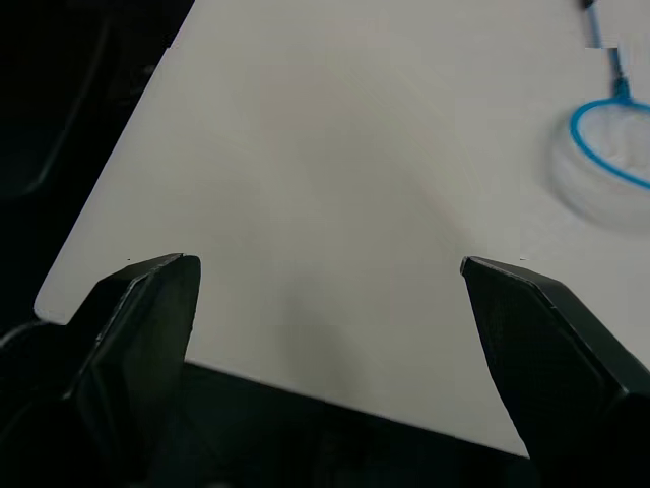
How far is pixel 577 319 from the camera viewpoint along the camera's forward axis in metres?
0.065

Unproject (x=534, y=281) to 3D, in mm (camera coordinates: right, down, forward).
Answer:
(40, 7, 75)

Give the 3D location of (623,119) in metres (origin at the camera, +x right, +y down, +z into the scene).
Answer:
(0.160, -0.066, 0.210)

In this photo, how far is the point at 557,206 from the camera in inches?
7.93

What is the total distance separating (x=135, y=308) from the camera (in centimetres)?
6.6

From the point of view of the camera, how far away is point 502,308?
82 millimetres

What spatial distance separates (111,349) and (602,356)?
0.073m

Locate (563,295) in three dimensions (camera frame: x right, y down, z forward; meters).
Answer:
(0.043, 0.009, 0.071)

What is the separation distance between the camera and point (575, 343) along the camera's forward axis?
61 mm

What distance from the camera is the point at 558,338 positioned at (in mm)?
64

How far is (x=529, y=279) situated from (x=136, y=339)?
7.1cm

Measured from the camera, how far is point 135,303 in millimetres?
67

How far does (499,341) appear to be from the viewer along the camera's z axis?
0.269 ft

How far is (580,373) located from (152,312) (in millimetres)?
70

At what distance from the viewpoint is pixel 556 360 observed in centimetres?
6.4
